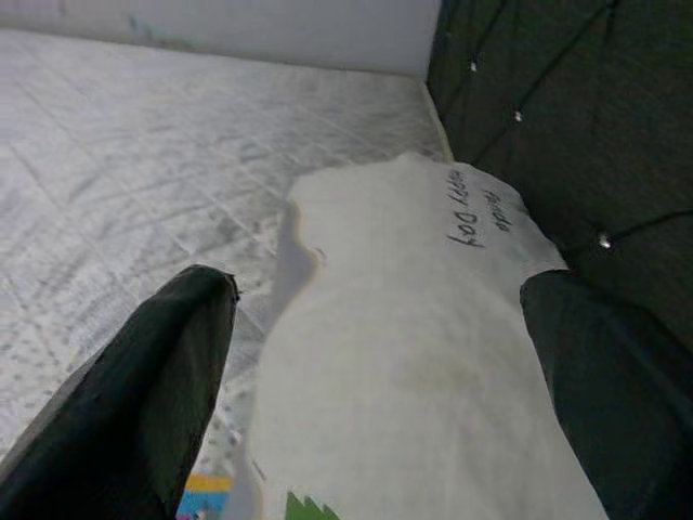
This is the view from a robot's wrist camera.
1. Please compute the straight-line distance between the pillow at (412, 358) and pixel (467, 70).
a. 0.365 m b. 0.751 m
b
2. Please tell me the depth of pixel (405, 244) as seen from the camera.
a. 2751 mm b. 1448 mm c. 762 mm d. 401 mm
d
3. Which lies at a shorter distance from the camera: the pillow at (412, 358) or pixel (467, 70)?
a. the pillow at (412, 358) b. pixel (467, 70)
a
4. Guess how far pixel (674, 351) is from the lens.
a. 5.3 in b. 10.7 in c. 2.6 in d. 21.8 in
c
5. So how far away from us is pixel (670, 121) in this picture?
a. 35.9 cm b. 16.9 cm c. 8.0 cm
a
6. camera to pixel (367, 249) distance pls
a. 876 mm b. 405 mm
b
